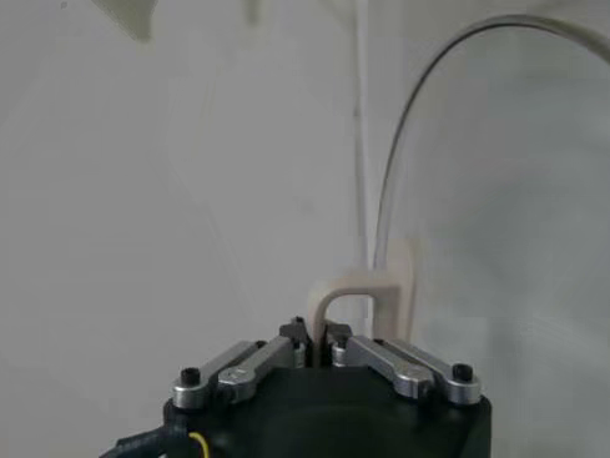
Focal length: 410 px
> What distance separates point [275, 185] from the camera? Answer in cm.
It's about 49.0 cm away.
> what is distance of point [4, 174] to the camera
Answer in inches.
Around 17.6 in.
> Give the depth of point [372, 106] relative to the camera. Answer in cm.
It's 42.8 cm away.
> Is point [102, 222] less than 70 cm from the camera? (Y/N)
Y.
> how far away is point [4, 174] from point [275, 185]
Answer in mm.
Approximately 307 mm.
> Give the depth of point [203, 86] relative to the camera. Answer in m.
Point [203, 86] sits about 0.458 m away.
